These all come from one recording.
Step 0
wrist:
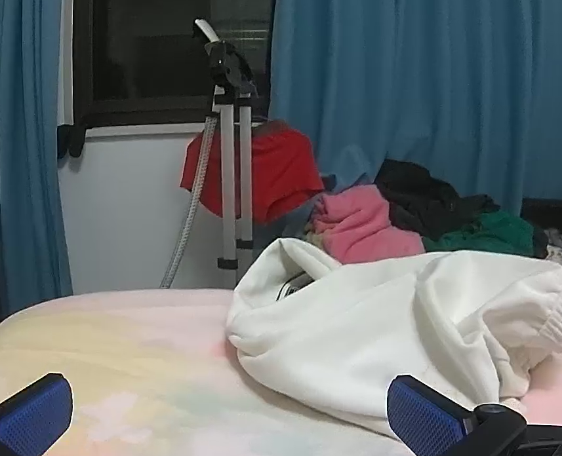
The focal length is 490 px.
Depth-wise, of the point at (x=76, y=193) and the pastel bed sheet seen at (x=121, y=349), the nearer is the pastel bed sheet seen at (x=121, y=349).
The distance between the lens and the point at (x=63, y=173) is 6.1 ft.
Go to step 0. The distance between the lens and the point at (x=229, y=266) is 4.3 ft.
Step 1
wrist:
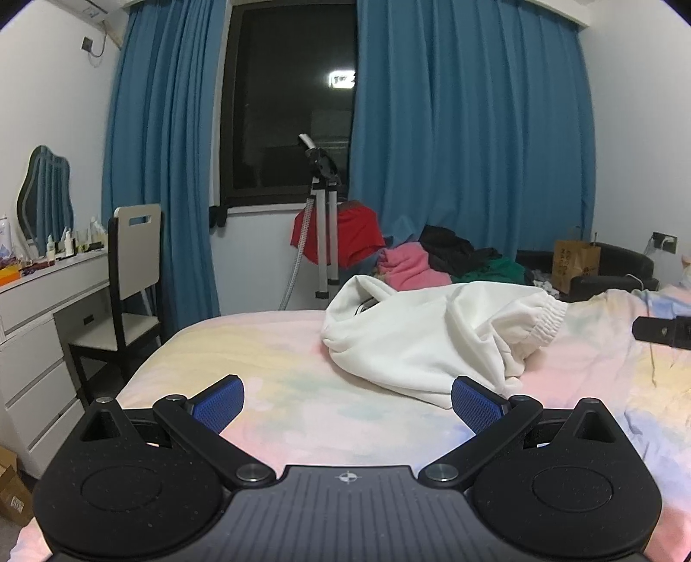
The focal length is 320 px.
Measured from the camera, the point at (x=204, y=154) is 5.3 ft away.
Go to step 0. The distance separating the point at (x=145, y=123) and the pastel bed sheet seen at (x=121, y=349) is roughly 4.9 ft.
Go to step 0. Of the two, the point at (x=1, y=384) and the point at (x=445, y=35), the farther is the point at (x=445, y=35).
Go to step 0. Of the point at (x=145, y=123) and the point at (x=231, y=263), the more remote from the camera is the point at (x=145, y=123).
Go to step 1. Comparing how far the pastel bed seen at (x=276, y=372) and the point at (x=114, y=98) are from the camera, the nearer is the pastel bed seen at (x=276, y=372).
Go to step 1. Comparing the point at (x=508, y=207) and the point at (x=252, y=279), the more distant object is the point at (x=252, y=279).
